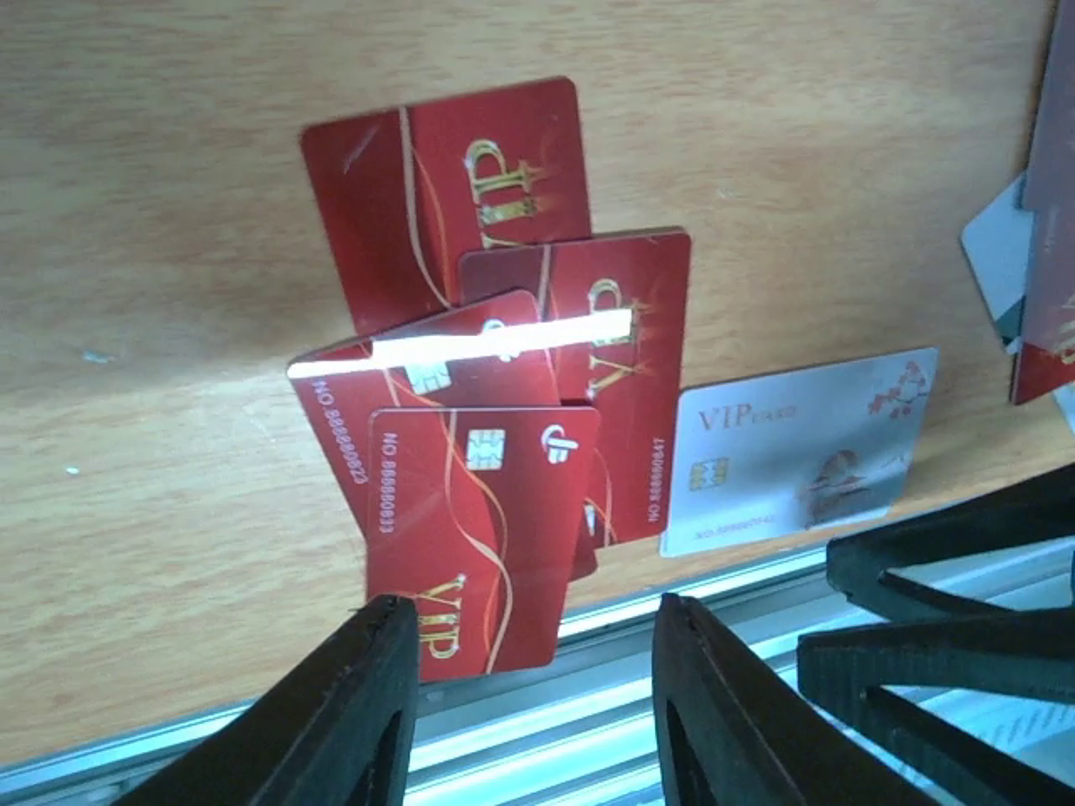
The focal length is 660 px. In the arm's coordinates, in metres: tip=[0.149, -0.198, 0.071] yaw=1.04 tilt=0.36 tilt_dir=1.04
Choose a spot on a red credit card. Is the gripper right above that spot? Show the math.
Red credit card: at (476, 502)
Where the gripper would land: (440, 432)
Error right in the image ≈ 0.008 m
Error up in the image ≈ -0.021 m
Image right, in the arm's axes = (cos(yaw), sin(yaw)) = (cos(1.04), sin(1.04)) = (0.506, 0.862)
Image up, in the arm's axes = (-sin(yaw), cos(yaw)) = (-0.862, 0.506)
Move = error right × image right + error up × image up = 0.008 × (0.506, 0.862) + (-0.021) × (-0.862, 0.506) = (0.022, -0.004) m
Goal = tip + move = (0.149, -0.198) + (0.022, -0.004) = (0.171, -0.202) m
Distance to move = √(0.022² + (-0.004)²) = 0.022 m
Lined up (within 0.02 m)? 0.022 ≥ 0.02, so no
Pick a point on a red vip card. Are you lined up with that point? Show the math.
Red vip card: at (1047, 356)
Where the gripper would land: (440, 432)
Error right in the image ≈ 0.193 m
Error up in the image ≈ -0.006 m, after correcting for the viewing angle (in raw pixels, the point is above the landing spot)
Image right, in the arm's axes = (cos(yaw), sin(yaw)) = (cos(1.04), sin(1.04)) = (0.506, 0.862)
Image up, in the arm's axes = (-sin(yaw), cos(yaw)) = (-0.862, 0.506)
Move = error right × image right + error up × image up = 0.193 × (0.506, 0.862) + (-0.006) × (-0.862, 0.506) = (0.103, 0.163) m
Goal = tip + move = (0.149, -0.198) + (0.103, 0.163) = (0.252, -0.035) m
Distance to move = √(0.103² + 0.163²) = 0.193 m
Lined up (within 0.02 m)? 0.193 ≥ 0.02, so no
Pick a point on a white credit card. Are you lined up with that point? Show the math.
White credit card: at (803, 449)
Where the gripper would land: (440, 432)
Error right in the image ≈ 0.105 m
Error up in the image ≈ -0.024 m
Image right, in the arm's axes = (cos(yaw), sin(yaw)) = (cos(1.04), sin(1.04)) = (0.506, 0.862)
Image up, in the arm's axes = (-sin(yaw), cos(yaw)) = (-0.862, 0.506)
Move = error right × image right + error up × image up = 0.105 × (0.506, 0.862) + (-0.024) × (-0.862, 0.506) = (0.074, 0.078) m
Goal = tip + move = (0.149, -0.198) + (0.074, 0.078) = (0.223, -0.120) m
Distance to move = √(0.074² + 0.078²) = 0.108 m
Lined up (within 0.02 m)? 0.108 ≥ 0.02, so no
